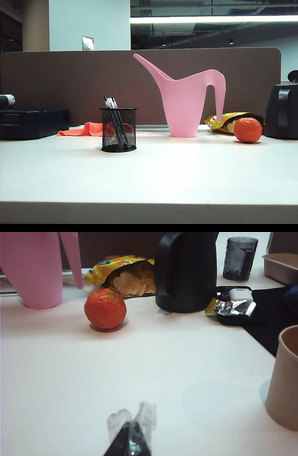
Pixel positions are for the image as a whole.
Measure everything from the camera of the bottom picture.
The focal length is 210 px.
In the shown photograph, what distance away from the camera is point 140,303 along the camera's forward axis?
0.491 meters

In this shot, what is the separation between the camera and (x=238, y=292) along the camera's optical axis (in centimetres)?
43.6

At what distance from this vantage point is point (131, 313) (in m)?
0.450

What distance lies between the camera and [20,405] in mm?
260

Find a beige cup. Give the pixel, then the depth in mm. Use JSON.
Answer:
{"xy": [283, 377], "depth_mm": 206}

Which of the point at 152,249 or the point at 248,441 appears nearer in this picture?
the point at 248,441

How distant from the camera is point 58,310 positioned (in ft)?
1.546

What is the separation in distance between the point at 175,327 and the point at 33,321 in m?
0.285

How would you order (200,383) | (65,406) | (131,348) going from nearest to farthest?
(65,406) → (200,383) → (131,348)

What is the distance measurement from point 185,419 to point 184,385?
0.169 ft

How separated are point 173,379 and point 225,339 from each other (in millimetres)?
133

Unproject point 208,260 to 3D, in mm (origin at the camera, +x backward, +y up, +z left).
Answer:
(-404, 158, -109)

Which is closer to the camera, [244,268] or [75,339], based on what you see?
[75,339]

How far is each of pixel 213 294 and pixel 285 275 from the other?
0.779ft

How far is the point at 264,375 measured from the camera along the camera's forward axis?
0.293 m

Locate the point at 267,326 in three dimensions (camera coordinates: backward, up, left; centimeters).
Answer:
(-38.7, 3.1, -21.1)

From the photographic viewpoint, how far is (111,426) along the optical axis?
0.766 feet

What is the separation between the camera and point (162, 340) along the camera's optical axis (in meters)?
0.367
